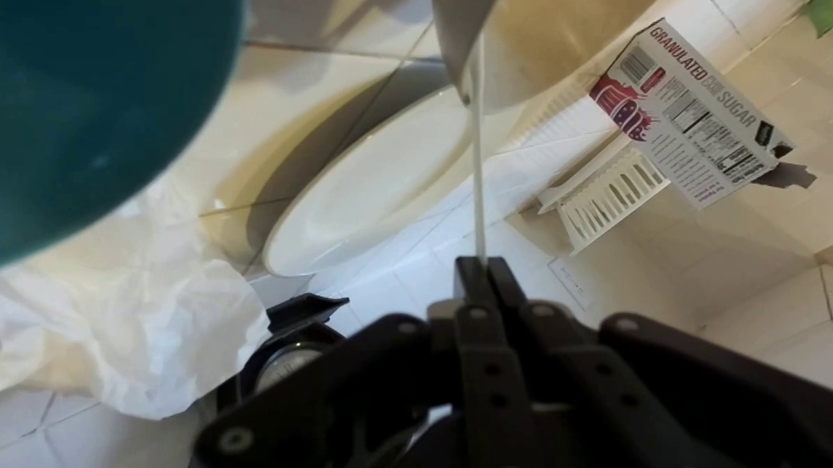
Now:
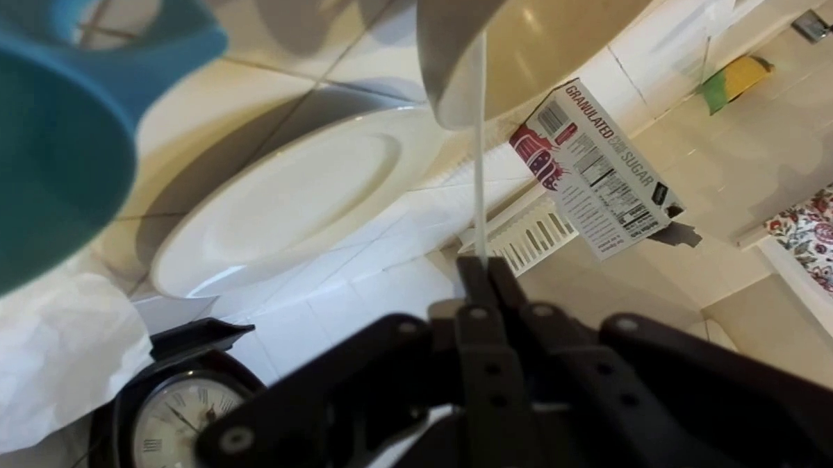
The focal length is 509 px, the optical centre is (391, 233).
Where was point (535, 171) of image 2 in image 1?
[620, 123]
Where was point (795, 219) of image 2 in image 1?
out of view
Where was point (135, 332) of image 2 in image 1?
[254, 309]
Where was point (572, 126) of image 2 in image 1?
[659, 70]
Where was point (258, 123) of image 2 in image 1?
[350, 107]
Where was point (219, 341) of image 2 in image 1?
[318, 314]
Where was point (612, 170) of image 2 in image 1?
[707, 113]
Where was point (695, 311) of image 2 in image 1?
[807, 256]
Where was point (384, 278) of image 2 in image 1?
[465, 245]
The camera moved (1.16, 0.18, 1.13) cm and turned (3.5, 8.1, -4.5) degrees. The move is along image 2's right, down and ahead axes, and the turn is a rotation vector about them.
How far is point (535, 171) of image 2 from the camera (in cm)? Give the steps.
Match in image 1: (620, 123)
Lens distortion: small
Without the rotation = (620, 123) rotated by (-3.5, -8.1, 4.5) degrees = (543, 174)
Disparity in x = 543 − 535 = 8 px, too small to triangulate
Estimated depth ≈ 56.5 cm
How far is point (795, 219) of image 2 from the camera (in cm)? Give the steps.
Match in image 1: out of view, so can't triangulate
Estimated depth ≈ 108.1 cm
